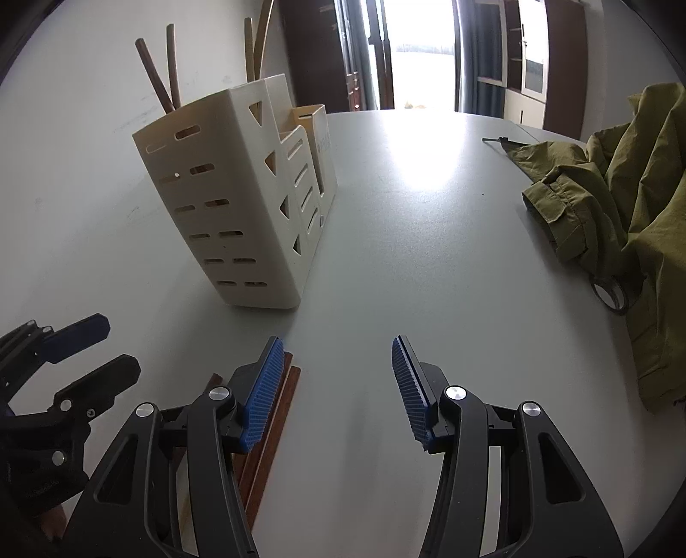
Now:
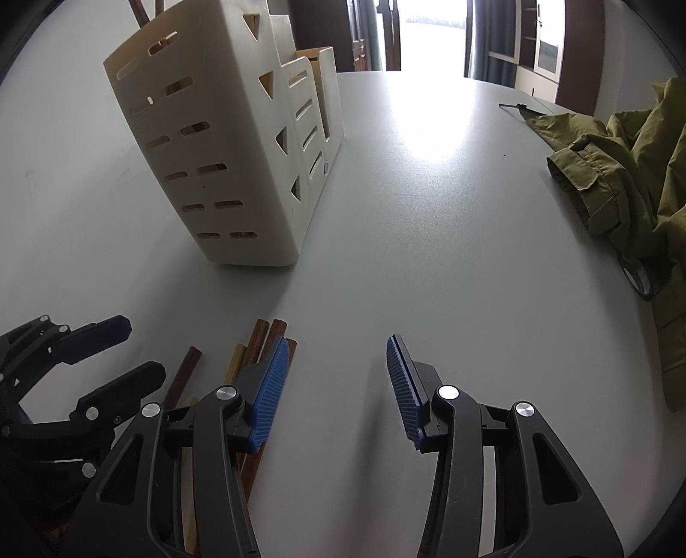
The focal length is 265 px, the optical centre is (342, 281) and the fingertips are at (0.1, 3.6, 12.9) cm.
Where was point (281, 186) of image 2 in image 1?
[285, 246]
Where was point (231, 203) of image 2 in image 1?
[246, 260]
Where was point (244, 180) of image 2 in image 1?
[256, 243]
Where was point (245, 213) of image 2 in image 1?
[257, 268]
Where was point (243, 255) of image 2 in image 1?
[255, 299]
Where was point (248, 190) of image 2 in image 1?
[259, 251]
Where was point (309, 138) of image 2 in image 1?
[306, 199]
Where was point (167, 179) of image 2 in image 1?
[192, 237]
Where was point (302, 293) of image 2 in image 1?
[304, 330]
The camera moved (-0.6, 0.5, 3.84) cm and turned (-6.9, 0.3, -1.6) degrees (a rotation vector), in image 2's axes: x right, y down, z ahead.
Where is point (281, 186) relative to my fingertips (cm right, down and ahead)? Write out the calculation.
Same point in image 1: (285, 246)
Lens distortion: too large to triangulate
Estimated depth ≈ 13.2 cm
Right of the camera ≈ -3.2 cm
Down from the camera ≈ -5.0 cm
From the fingertips = (right, down, depth) - fingertips = (-3.2, -5.0, 13.2) - (0.1, 3.6, 12.9) = (-3.3, -8.6, 0.3) cm
Would the fingertips close on that exact spot? no
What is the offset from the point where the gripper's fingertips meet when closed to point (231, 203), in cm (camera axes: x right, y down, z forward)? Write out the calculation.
Same point in image 1: (246, 260)
Lens distortion: too large to triangulate
Estimated depth ≈ 12.9 cm
Right of the camera ≈ -6.0 cm
Down from the camera ≈ -4.2 cm
From the fingertips = (right, down, depth) - fingertips = (-6.0, -4.2, 12.9) - (0.1, 3.6, 12.9) = (-6.1, -7.8, 0.0) cm
Would the fingertips close on that exact spot? no
